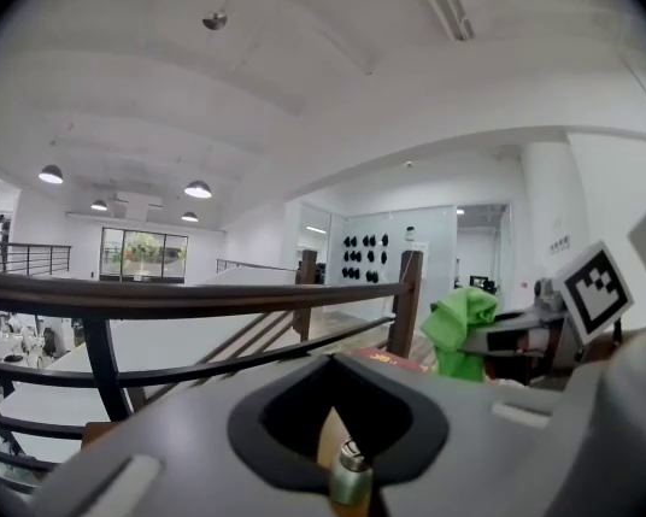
### camera to the spot at [345, 258] distance pls
Report lengths in m.
Maybe 4.36 m.

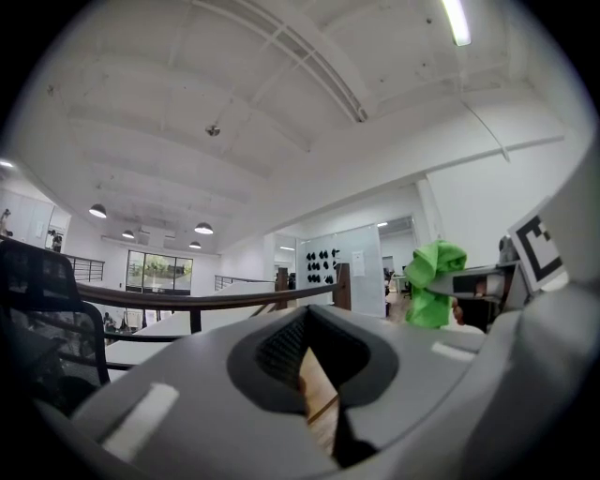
### camera to the spot at [347, 269] distance pls
Report lengths in m.
Maybe 1.82 m.

